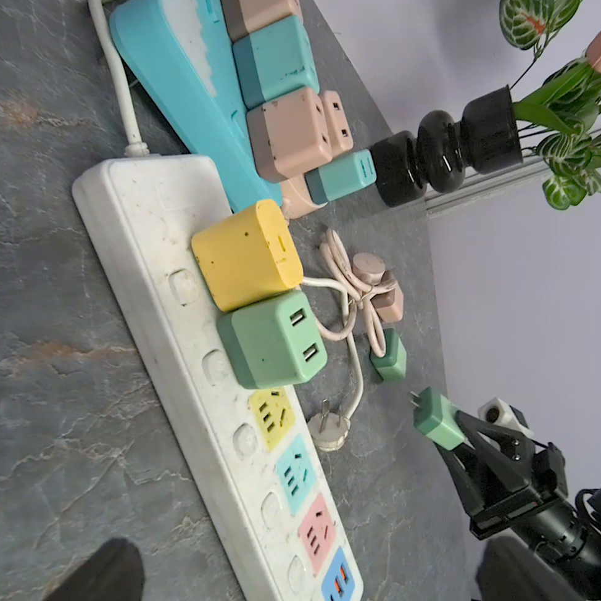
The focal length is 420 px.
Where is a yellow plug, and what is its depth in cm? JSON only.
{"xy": [247, 256], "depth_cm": 19.9}
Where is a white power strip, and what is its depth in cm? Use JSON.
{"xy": [148, 202], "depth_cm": 19.5}
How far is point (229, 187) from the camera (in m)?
0.265
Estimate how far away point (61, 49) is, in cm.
20.4
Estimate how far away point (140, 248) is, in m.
0.187
